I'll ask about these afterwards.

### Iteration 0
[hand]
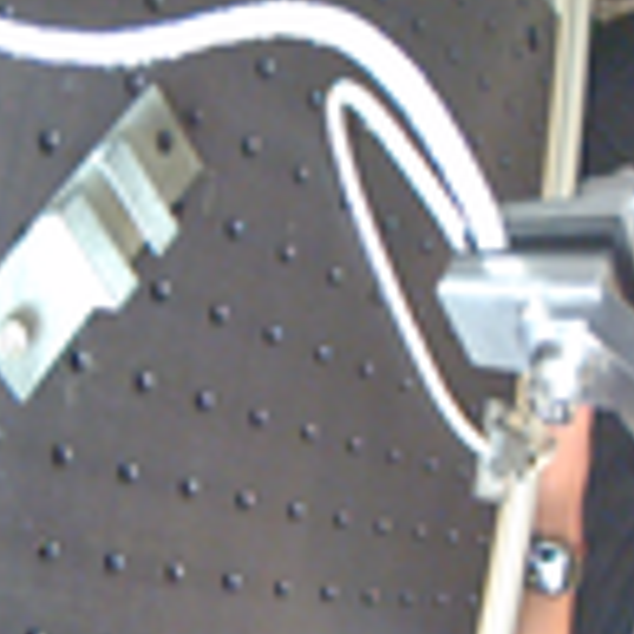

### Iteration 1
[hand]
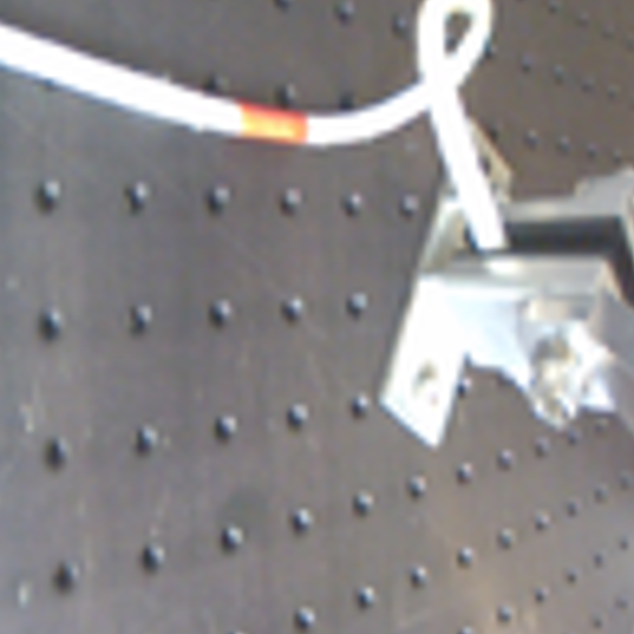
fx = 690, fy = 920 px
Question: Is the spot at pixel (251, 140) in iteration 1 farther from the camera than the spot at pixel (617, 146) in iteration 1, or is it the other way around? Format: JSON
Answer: {"value": "spot at pixel (617, 146) in iteration 1"}

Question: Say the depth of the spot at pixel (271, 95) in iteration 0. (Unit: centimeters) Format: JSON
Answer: {"value_cm": 26.3}

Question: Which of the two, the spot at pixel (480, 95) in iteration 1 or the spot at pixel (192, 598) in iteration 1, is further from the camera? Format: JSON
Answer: {"value": "spot at pixel (480, 95) in iteration 1"}

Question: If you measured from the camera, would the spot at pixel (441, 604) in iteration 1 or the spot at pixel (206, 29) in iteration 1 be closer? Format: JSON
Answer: {"value": "spot at pixel (206, 29) in iteration 1"}

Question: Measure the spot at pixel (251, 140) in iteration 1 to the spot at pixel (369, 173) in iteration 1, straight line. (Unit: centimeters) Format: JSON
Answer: {"value_cm": 4.5}

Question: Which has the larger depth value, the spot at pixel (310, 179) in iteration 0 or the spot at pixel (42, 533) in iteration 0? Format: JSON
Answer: {"value": "spot at pixel (310, 179) in iteration 0"}

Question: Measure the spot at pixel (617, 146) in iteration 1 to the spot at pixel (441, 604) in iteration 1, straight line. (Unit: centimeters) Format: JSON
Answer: {"value_cm": 19.6}

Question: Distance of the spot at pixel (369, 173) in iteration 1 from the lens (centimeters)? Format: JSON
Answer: {"value_cm": 22.7}

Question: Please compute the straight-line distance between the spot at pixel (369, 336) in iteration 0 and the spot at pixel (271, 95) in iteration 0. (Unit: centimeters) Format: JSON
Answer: {"value_cm": 9.0}

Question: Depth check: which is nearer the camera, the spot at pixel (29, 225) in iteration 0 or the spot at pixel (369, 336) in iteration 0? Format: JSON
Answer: {"value": "spot at pixel (29, 225) in iteration 0"}

